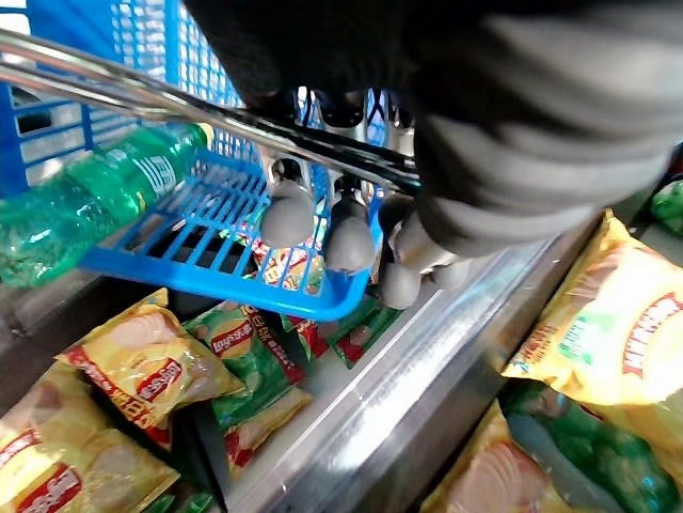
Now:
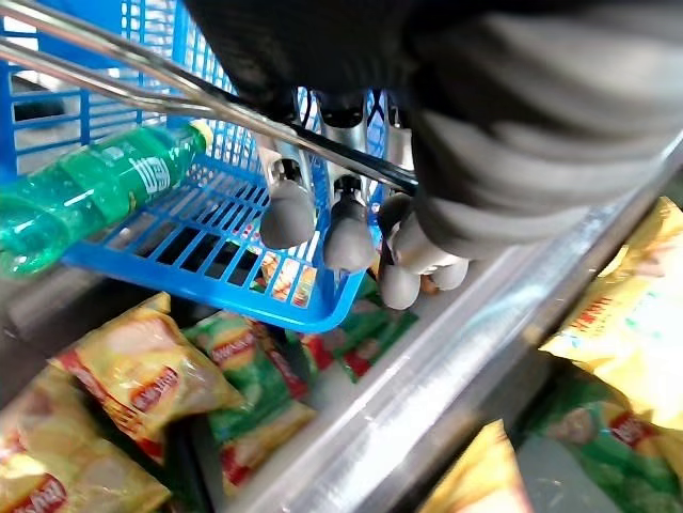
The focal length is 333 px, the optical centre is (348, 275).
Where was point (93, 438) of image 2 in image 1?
[104, 428]
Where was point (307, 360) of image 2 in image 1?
[303, 348]
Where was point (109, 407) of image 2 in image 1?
[116, 399]
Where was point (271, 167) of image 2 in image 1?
on the gripper
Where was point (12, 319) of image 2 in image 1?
[19, 319]
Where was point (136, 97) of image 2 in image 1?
moved
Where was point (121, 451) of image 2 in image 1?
[131, 439]
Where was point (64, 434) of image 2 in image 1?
[76, 425]
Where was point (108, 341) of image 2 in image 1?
[112, 336]
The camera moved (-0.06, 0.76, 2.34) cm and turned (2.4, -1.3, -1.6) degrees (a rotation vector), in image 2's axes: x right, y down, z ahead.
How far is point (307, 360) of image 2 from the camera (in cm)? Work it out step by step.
In image 1: (303, 348)
Lens distortion: small
With the camera's turn undone = (303, 348) rotated by (-2.4, 1.3, 1.6) degrees = (308, 361)
Disparity in x = 308 - 307 = 1 px, too small to triangulate
Depth by eye: about 55.8 cm
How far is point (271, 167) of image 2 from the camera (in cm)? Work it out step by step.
In image 1: it moves with the camera, so can't triangulate
Depth by eye: about 11.7 cm
